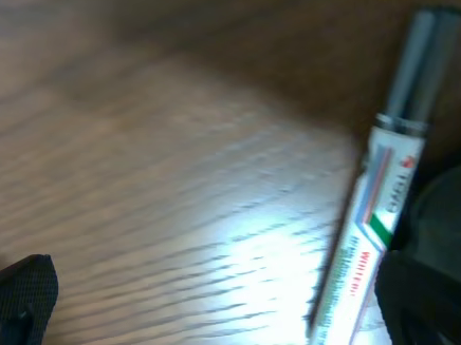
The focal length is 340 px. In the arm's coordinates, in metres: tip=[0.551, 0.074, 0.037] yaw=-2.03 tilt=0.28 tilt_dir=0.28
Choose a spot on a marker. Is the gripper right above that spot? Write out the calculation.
Marker: pixel (398, 132)
Where the gripper would land: (234, 215)
Offset right in the image: about 0.052 m
Offset up in the image: about 0.038 m
Image right, in the arm's axes = (cos(yaw), sin(yaw)) = (cos(-2.03), sin(-2.03)) = (-0.443, -0.896)
Image up, in the arm's axes = (-sin(yaw), cos(yaw)) = (0.896, -0.443)
Move = offset right * image right + offset up * image up = 0.052 * (-0.443, -0.896) + 0.038 * (0.896, -0.443) = (0.011, -0.063) m
Target = tip + move = (0.551, 0.074) + (0.011, -0.063) = (0.562, 0.011) m
Distance to move = sqrt(0.011^2 + (-0.063)^2) = 0.064 m
Lined up (within 0.02 m)? 0.064 >= 0.02, so no
